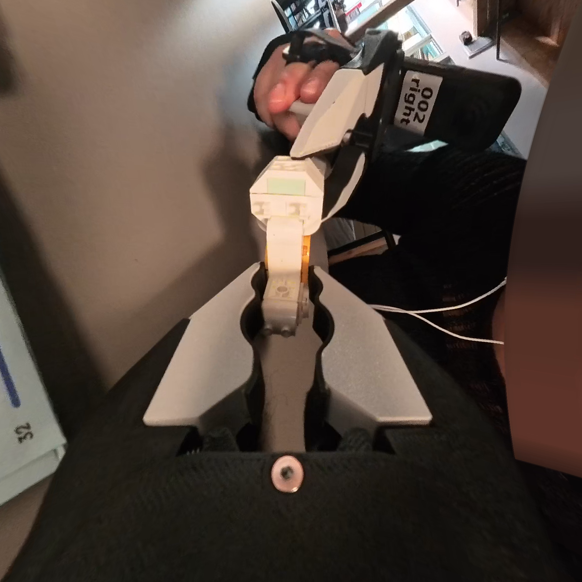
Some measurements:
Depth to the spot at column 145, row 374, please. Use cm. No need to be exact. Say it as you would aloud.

seven centimetres

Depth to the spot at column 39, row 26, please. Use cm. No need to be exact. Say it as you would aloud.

ten centimetres

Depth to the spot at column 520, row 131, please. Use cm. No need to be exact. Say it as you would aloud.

three hundred sixty-seven centimetres

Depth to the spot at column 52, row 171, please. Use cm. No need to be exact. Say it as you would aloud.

nine centimetres

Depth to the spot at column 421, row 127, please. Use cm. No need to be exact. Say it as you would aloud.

twenty-two centimetres

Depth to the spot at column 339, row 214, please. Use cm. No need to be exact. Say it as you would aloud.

forty-four centimetres

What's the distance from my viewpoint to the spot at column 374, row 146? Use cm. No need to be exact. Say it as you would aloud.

twenty-one centimetres

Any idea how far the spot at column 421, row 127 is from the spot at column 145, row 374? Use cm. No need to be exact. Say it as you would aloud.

twenty-six centimetres

